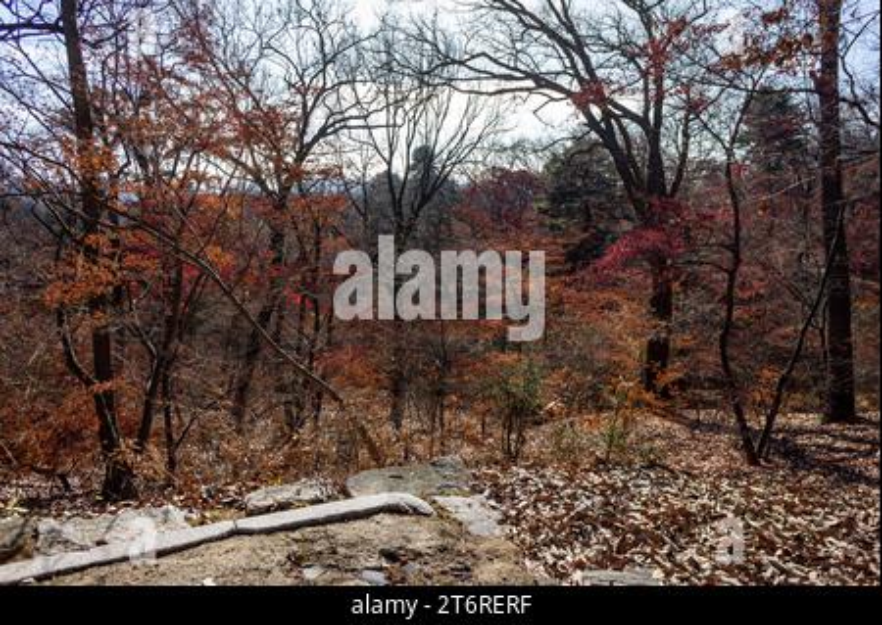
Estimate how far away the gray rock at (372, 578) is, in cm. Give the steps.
Edge pixels: (359, 577), (388, 578)
True size ≈ 14.2 cm
Size in pixels = sqrt((388 - 359)^2 + (578 - 577)^2) = 29 px
Focal length ≈ 630 px
Depth = focal length * true size / size in pixels = 630 * 14.2 / 29 = 308.5 cm
